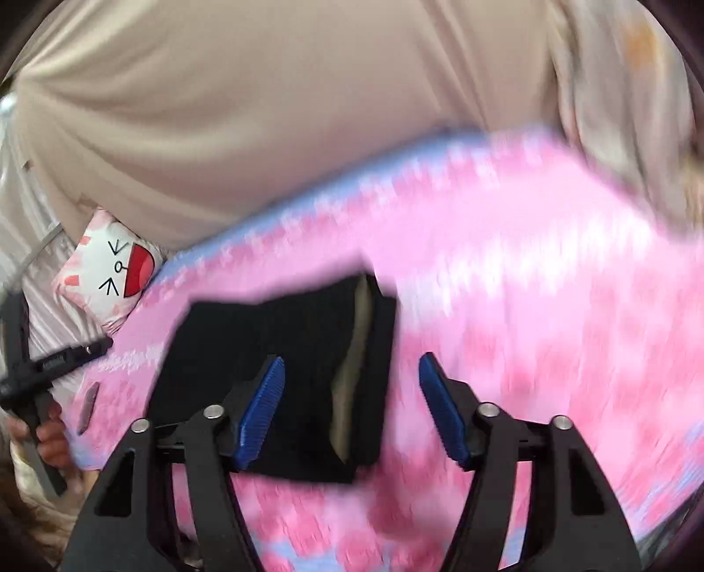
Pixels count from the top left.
**Question:** Given the spot at (x=357, y=73) and the spot at (x=537, y=385), return the one closer to the camera.
**Answer:** spot at (x=537, y=385)

**Question:** Given the spot at (x=444, y=384) and the spot at (x=468, y=442), return the one closer to the camera.
**Answer:** spot at (x=468, y=442)

**Question:** Given the spot at (x=141, y=208) and the spot at (x=245, y=445), return the one closer to the camera.
**Answer:** spot at (x=245, y=445)

**Question:** I'd like the distance from the camera to the spot at (x=480, y=176). (in cm) Just the number.
**Answer:** 41.2

